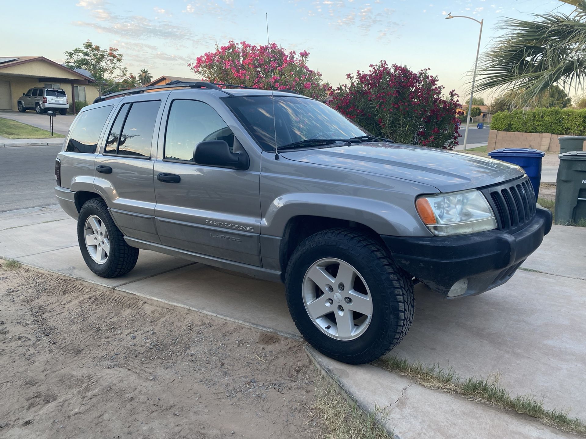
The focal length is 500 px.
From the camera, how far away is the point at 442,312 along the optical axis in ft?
13.3

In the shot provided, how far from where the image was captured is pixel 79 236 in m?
5.17

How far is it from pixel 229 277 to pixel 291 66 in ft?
24.4

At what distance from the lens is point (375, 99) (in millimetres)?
8039

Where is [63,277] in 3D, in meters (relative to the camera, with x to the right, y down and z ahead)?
(-2.34, 0.59, 5.07)

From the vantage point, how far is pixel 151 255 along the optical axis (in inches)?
232

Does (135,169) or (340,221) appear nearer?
(340,221)

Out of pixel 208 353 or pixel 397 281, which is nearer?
pixel 397 281

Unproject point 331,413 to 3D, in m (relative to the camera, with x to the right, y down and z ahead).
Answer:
(0.21, 1.06, 2.71)

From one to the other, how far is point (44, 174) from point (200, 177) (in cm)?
1047

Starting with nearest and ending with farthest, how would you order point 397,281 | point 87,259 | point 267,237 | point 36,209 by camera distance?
point 397,281 < point 267,237 < point 87,259 < point 36,209

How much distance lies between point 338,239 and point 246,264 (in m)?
0.93

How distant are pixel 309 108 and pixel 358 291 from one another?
6.22 ft

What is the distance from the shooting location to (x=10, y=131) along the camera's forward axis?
2370cm

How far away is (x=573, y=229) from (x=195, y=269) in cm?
494

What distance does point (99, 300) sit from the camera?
4578 millimetres

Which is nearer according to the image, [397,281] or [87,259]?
[397,281]

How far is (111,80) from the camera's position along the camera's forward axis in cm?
4475

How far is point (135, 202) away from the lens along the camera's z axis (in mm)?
4434

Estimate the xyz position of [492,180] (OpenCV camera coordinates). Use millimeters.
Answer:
(1287, -255, 3209)

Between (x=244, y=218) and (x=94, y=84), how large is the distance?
4594cm

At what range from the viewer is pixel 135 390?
10.1 ft

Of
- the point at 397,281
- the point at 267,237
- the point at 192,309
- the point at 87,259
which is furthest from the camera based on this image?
the point at 87,259
